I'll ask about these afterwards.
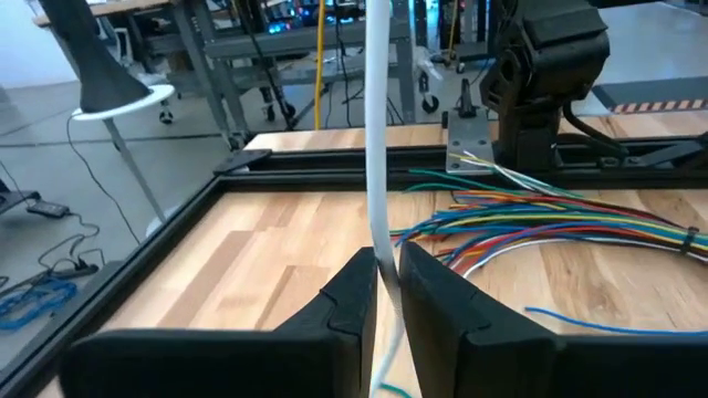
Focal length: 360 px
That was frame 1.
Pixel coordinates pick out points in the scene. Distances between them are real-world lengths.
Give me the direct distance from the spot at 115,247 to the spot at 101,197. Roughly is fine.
Straight line: 70 cm.
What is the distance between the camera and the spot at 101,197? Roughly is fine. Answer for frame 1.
Around 221 cm.
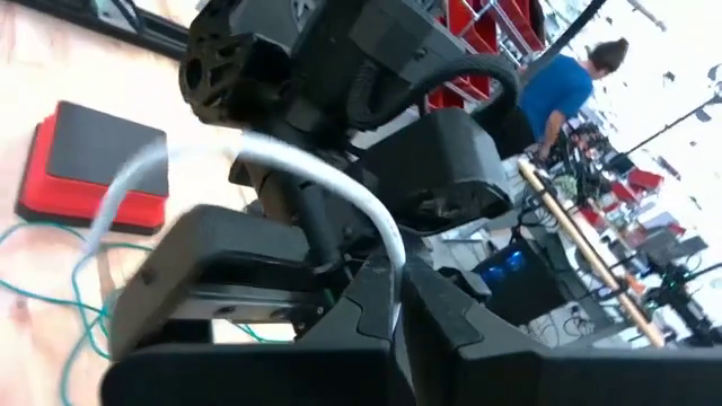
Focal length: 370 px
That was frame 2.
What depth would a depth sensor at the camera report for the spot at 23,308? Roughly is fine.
I'd estimate 27 cm.
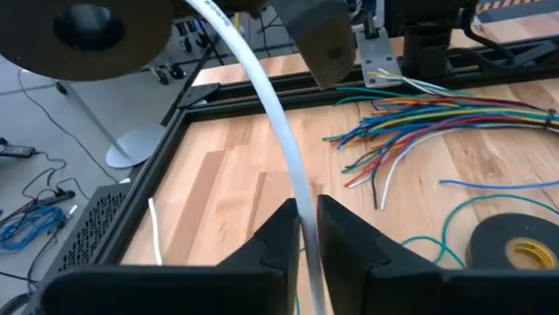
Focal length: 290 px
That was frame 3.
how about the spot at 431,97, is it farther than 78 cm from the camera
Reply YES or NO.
NO
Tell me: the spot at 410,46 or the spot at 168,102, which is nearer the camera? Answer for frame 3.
The spot at 410,46 is the nearer one.
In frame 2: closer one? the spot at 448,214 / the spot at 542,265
The spot at 448,214 is nearer the lens.
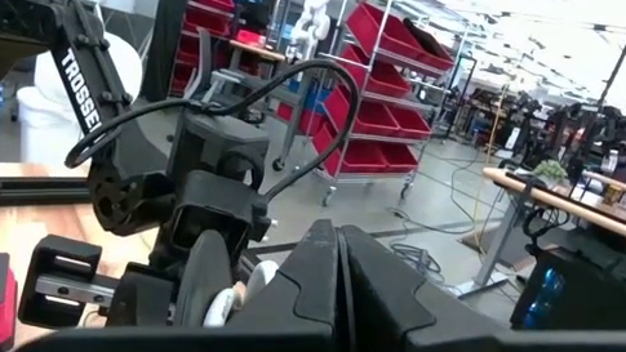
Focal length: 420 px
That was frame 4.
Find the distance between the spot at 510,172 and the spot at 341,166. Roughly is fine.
About 132 cm.
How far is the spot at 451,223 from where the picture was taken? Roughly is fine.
364 cm.
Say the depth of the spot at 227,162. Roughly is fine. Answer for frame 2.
It's roughly 51 cm from the lens.
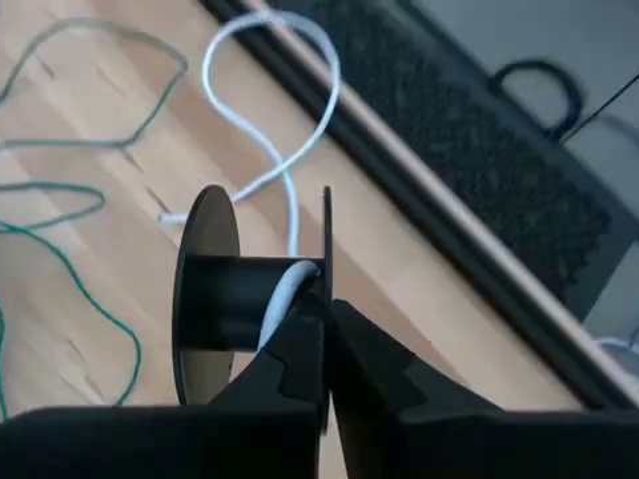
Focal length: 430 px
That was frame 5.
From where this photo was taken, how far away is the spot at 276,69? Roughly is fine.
Roughly 32 cm from the viewpoint.
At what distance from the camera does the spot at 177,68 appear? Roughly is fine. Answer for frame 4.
I'd say 444 cm.
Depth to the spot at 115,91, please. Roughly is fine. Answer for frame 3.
251 cm or so.
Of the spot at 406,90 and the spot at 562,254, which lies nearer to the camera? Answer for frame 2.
Going with the spot at 406,90.
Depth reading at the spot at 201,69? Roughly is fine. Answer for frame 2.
Roughly 21 cm.
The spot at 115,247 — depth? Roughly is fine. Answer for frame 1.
I'd say 172 cm.
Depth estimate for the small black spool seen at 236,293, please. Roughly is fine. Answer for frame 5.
Looks like 12 cm.
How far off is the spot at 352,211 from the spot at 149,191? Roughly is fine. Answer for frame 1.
Just about 160 cm.
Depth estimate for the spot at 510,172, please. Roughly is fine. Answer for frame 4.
About 228 cm from the camera.
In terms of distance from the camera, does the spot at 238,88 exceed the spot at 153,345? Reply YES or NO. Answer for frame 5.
YES
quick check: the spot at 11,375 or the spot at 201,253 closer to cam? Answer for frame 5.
Closer: the spot at 201,253
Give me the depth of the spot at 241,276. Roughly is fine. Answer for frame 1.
33 cm.
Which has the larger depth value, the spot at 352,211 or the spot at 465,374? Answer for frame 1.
It would be the spot at 352,211.
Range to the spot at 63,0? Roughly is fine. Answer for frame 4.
Close to 40 cm.
